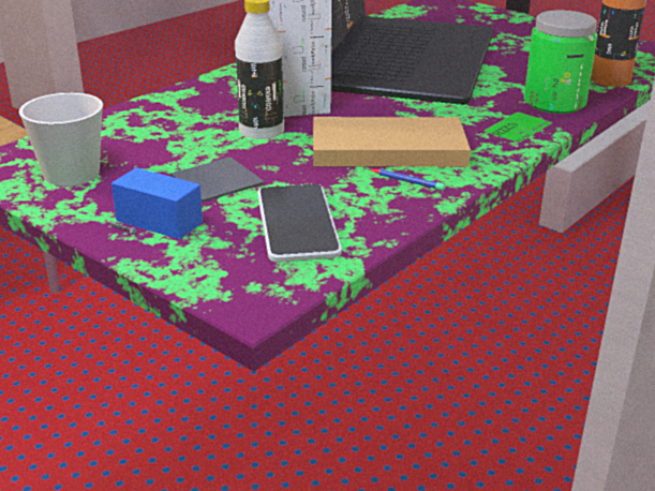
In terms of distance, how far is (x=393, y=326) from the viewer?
235.5 cm

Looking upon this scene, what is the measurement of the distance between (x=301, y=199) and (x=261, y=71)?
205 millimetres

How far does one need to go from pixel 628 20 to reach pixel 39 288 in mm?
1794

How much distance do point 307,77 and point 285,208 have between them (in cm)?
28.4

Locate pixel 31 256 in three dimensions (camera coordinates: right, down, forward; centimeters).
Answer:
(-86.8, 3.3, 264.3)

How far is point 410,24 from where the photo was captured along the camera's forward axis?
153.1 centimetres

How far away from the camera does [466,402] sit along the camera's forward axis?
2.099m

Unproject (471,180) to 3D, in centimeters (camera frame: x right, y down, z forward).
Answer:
(16.9, -7.6, 105.0)

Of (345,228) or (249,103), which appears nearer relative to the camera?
(345,228)

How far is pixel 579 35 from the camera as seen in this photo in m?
1.169

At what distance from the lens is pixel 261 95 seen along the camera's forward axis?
1.116 metres

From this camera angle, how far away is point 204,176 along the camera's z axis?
1.046 meters

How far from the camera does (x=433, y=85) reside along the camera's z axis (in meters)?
1.282

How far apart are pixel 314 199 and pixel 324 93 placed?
0.871 ft

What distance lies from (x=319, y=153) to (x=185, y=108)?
0.846ft

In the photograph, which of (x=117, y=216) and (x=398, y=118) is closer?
(x=117, y=216)

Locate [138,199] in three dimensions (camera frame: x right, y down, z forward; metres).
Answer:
(-0.195, -0.047, 0.929)

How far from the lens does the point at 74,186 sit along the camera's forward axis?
1.031 metres

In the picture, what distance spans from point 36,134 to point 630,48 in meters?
0.832

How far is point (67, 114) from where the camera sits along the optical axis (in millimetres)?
1059
